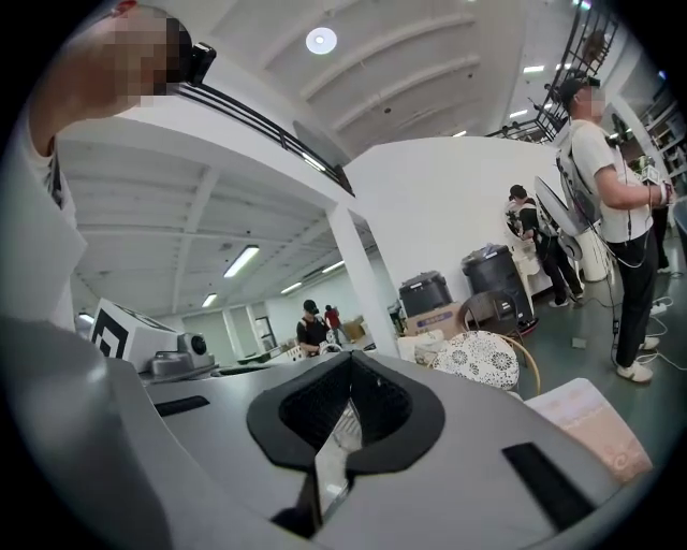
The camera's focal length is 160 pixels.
Quick one: depth of point (391, 206)? Report lengths in meters. Tell me briefly.
Answer:
Maybe 2.62m.
In the actual world, point (465, 342) is how far from point (448, 242)? Report lengths in meters. Tell me briefly.
Answer:
About 2.01m apart.
Tell me the distance between the camera and point (448, 242). Report lengths in meters. Tell me briefly.
Answer:
Its depth is about 2.22m.
Depth of point (257, 264) from the viewer? Report lengths in meters. Tell me briefly.
Answer:
It's about 3.43m away.
